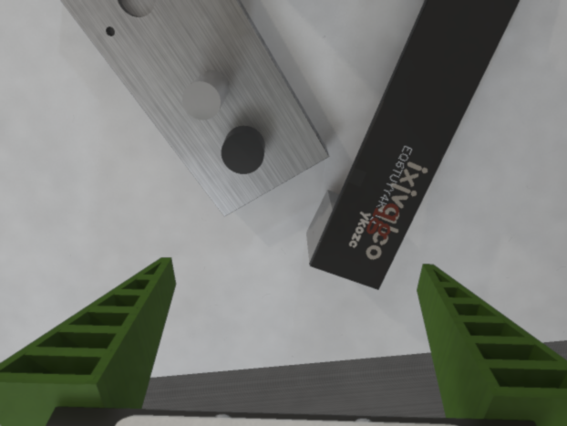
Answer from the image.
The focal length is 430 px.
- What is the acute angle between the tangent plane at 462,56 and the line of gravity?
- 79°
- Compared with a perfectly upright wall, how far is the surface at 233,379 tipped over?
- 0°
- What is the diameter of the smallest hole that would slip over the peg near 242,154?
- 24 millimetres
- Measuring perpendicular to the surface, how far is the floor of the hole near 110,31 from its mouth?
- 6 millimetres
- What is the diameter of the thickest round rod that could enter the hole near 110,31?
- 5 millimetres
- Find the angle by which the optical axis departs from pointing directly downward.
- 26°
